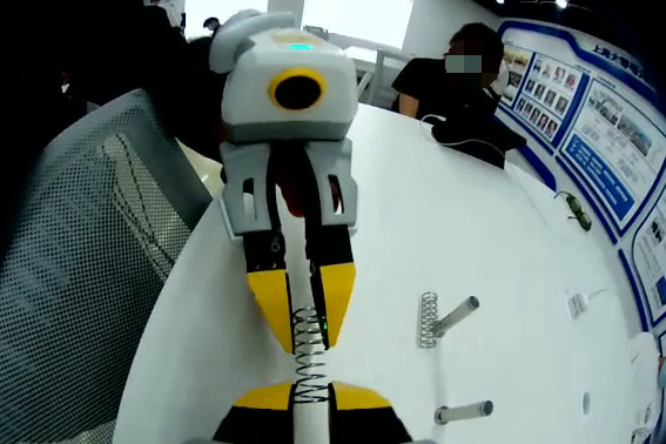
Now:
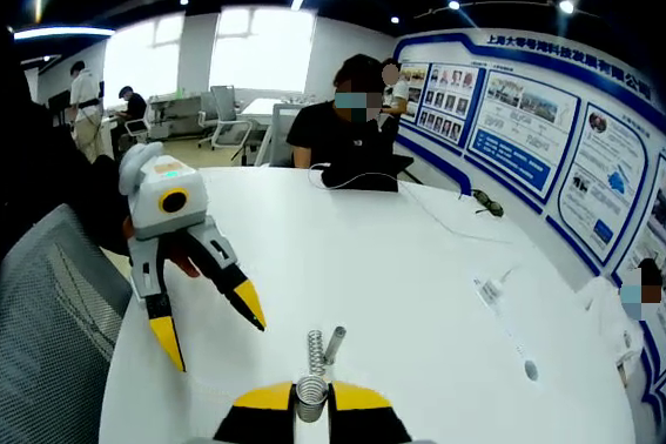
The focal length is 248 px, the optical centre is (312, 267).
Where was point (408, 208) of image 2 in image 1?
[512, 190]
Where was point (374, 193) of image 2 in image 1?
[482, 163]
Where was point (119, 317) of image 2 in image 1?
[186, 229]
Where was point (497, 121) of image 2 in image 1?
[593, 133]
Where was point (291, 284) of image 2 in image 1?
[406, 233]
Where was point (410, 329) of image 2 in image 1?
[513, 319]
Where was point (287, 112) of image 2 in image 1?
[389, 61]
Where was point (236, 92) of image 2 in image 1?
[330, 36]
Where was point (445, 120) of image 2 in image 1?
[543, 114]
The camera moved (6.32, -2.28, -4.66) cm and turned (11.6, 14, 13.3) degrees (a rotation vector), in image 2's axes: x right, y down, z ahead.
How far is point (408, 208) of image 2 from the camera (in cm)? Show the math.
Match in image 1: (512, 190)
Lens distortion: too large to triangulate
Depth ≈ 60.0 cm
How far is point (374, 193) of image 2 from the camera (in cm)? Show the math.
Match in image 1: (482, 163)
Lens distortion: too large to triangulate
Depth ≈ 63.5 cm
